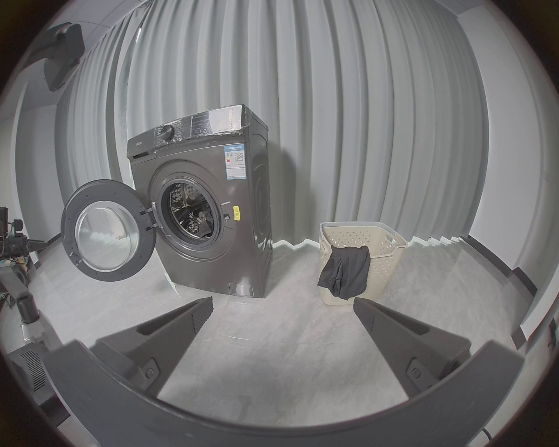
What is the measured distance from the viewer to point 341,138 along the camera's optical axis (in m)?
0.883

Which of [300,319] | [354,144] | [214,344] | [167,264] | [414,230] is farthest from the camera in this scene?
[414,230]

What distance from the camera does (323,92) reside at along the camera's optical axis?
0.755 metres

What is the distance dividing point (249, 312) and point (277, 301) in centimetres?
15.3

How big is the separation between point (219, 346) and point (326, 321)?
483mm

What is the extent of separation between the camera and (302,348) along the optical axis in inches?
19.51

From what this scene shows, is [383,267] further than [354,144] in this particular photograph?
No

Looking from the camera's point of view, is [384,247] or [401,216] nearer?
[384,247]

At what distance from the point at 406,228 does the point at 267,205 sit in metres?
1.233

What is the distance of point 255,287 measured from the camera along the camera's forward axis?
0.688 meters

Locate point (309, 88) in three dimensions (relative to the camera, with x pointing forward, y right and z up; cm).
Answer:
(77.0, 19.3, 87.5)

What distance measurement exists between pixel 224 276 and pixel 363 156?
44.23 inches

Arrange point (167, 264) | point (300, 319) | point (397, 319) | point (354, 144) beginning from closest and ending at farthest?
point (397, 319) < point (300, 319) < point (167, 264) < point (354, 144)

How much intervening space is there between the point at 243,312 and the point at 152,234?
1.879ft

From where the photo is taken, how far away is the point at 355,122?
80.5cm

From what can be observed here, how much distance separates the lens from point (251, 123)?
1.526ft

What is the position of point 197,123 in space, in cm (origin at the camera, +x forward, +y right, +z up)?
(40.4, -27.3, 32.5)

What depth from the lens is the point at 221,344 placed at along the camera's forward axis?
1.646 ft

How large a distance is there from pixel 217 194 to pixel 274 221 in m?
0.653

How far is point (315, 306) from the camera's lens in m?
0.686

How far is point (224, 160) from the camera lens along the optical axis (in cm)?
45.4

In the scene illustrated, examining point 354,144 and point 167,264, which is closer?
point 167,264

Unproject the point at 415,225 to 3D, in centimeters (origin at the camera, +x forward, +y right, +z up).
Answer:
(104.9, 118.6, -3.2)
